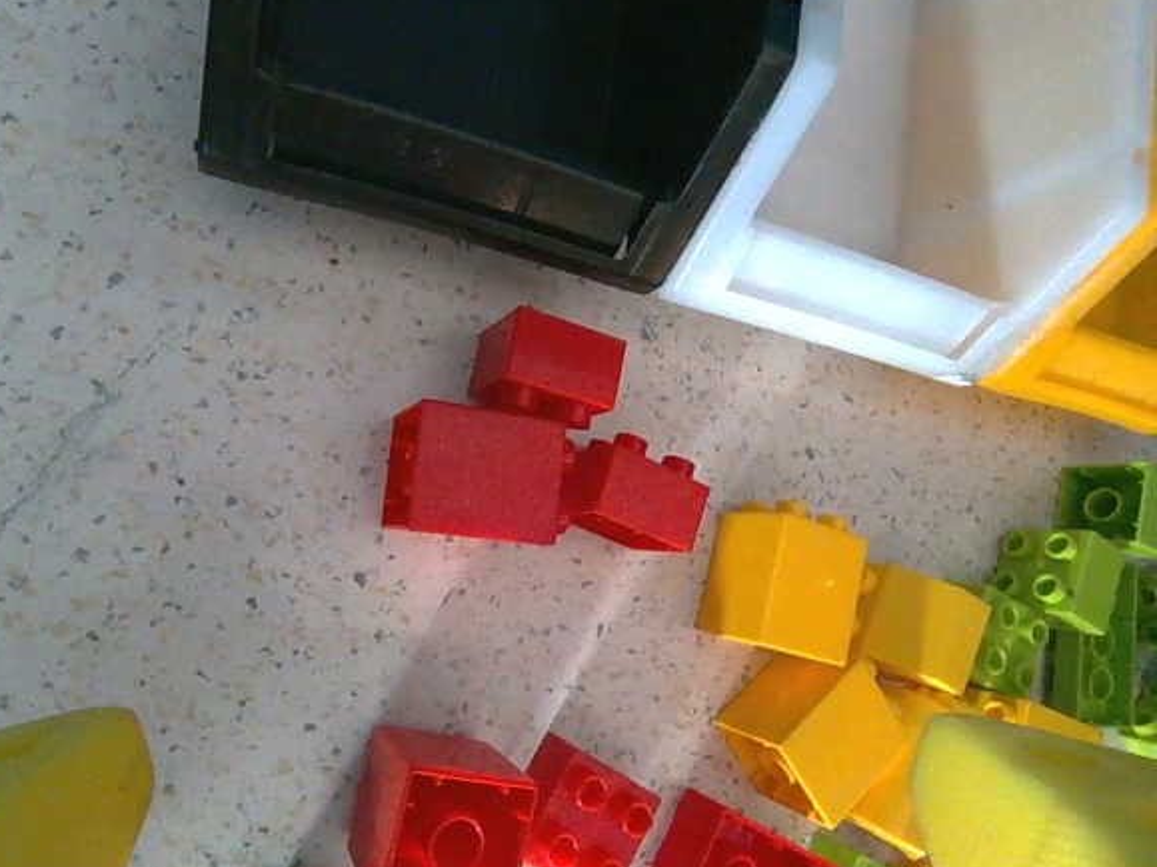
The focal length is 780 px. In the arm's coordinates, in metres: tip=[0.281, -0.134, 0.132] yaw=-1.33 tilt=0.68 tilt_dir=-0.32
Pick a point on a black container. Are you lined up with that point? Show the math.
Black container: at (560, 126)
Going straight down, the gripper lands at: (347, 634)
Offset right in the picture ≈ 0.059 m
Offset up in the picture ≈ 0.149 m
Picture right, in the arm's axes = (cos(yaw), sin(yaw)) = (cos(-1.33), sin(-1.33)) = (0.238, -0.971)
Picture up, in the arm's axes = (-sin(yaw), cos(yaw)) = (0.971, 0.238)
Move = offset right * picture right + offset up * picture up = 0.059 * (0.238, -0.971) + 0.149 * (0.971, 0.238) = (0.159, -0.022) m
Target = tip + move = (0.281, -0.134) + (0.159, -0.022) = (0.440, -0.156) m
Distance to move = sqrt(0.159^2 + (-0.022)^2) = 0.161 m
Lined up (within 0.02 m)? 0.161 >= 0.02, so no
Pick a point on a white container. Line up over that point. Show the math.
White container: at (968, 168)
Going straight down, the gripper lands at: (347, 634)
Offset right in the picture ≈ 0.196 m
Offset up in the picture ≈ 0.149 m
Picture right, in the arm's axes = (cos(yaw), sin(yaw)) = (cos(-1.33), sin(-1.33)) = (0.238, -0.971)
Picture up, in the arm's axes = (-sin(yaw), cos(yaw)) = (0.971, 0.238)
Move = offset right * picture right + offset up * picture up = 0.196 * (0.238, -0.971) + 0.149 * (0.971, 0.238) = (0.191, -0.155) m
Target = tip + move = (0.281, -0.134) + (0.191, -0.155) = (0.472, -0.289) m
Distance to move = sqrt(0.191^2 + (-0.155)^2) = 0.246 m
Lined up already (within 0.02 m)? 0.246 >= 0.02, so no
